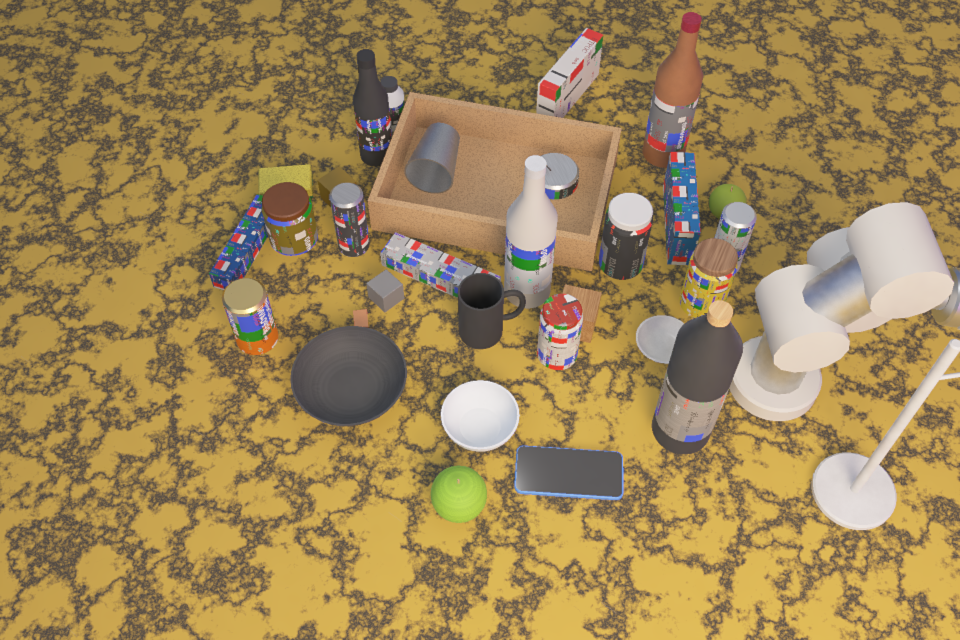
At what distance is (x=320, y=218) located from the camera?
1795mm

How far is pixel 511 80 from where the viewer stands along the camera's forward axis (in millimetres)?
1985

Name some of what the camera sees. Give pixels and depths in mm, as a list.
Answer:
- box (681, 208): 1695 mm
- bottle (530, 238): 1541 mm

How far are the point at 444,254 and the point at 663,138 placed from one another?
0.438 metres

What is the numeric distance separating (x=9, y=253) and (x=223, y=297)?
0.459 m

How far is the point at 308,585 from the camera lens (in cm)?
143.2

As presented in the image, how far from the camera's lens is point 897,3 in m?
2.112

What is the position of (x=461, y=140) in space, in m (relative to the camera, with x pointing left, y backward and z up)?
(0.033, -1.894, 0.325)

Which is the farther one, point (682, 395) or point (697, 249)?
point (697, 249)

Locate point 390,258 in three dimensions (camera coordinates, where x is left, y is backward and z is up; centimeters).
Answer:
(14.6, -170.8, 10.0)

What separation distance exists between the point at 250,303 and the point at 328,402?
0.190 m

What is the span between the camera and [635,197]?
5.367 feet

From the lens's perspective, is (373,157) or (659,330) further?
(373,157)

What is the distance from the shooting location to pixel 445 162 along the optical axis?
1763mm

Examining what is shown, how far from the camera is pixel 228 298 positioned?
5.088ft

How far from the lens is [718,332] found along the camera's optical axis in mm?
1324

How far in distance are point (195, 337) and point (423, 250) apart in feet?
1.275

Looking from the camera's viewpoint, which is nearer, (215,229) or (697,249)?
(697,249)
